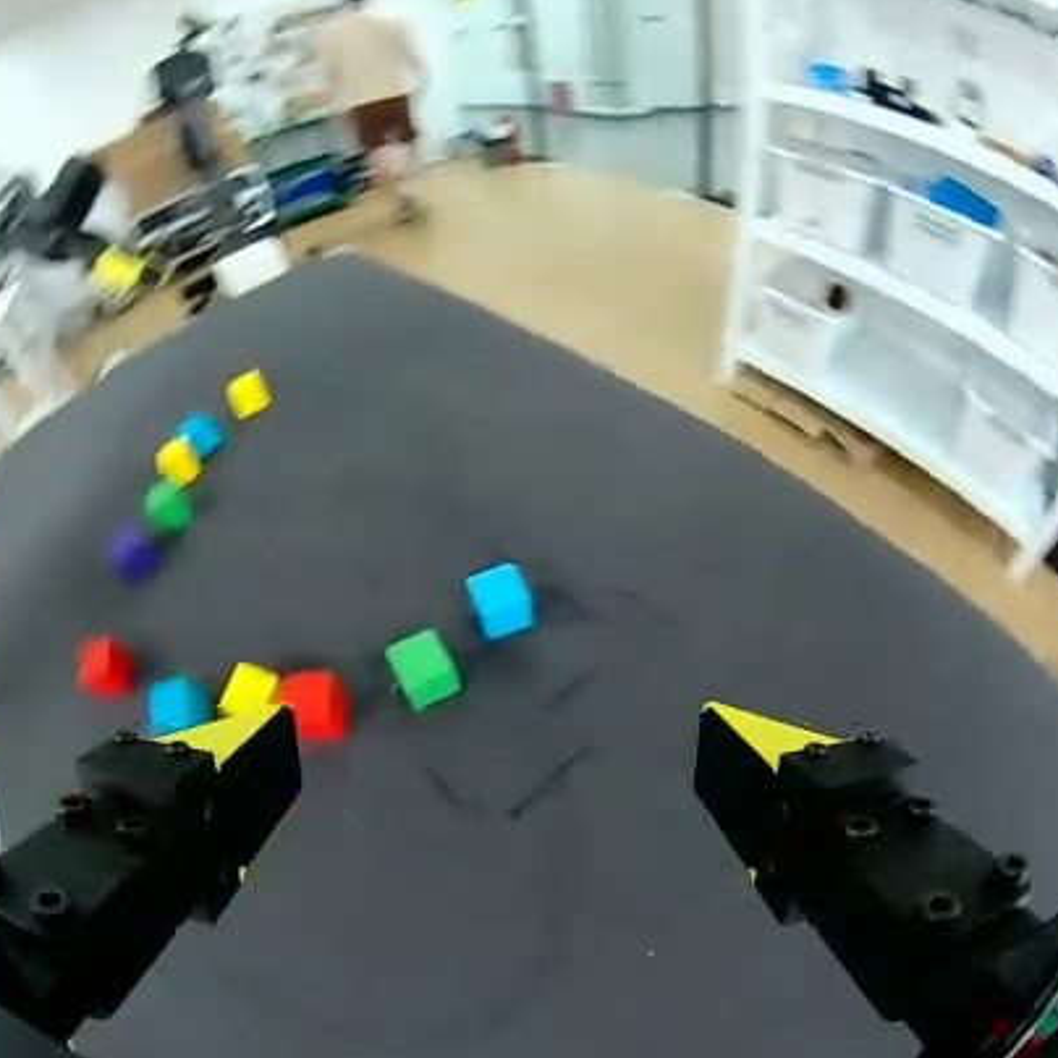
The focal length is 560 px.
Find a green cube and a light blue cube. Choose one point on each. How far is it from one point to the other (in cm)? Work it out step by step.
Green cube: pixel (422, 666), depth: about 29.3 cm
Light blue cube: pixel (504, 601), depth: about 32.0 cm
Gap in the image plane: about 5.5 cm
Depth gap = 32.0 - 29.3 = 2.7 cm
Distance = sqrt(gap in the image plane^2 + depth gap^2) = sqrt(5.5^2 + 2.7^2) = 6.1 cm
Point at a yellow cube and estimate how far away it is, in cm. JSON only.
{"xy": [247, 394], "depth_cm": 50.9}
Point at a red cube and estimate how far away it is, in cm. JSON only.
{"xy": [318, 695], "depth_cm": 28.4}
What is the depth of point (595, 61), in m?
2.993
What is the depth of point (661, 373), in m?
1.769
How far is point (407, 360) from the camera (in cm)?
55.1
